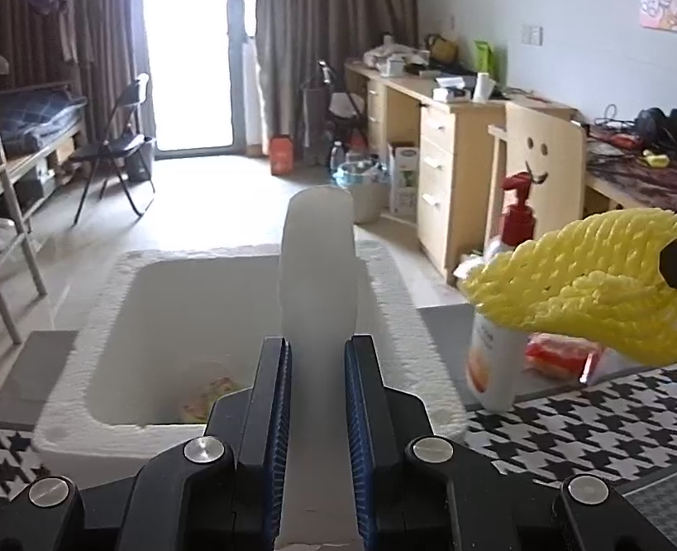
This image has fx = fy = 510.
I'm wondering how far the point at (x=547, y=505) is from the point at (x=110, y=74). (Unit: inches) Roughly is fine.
142 inches
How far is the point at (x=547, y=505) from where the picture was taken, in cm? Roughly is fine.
7 centimeters
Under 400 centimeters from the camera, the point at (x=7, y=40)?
yes
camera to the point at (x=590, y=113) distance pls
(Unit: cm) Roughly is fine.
168 centimeters
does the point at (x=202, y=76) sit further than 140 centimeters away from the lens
yes
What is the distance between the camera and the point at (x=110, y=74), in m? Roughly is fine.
3.01 meters
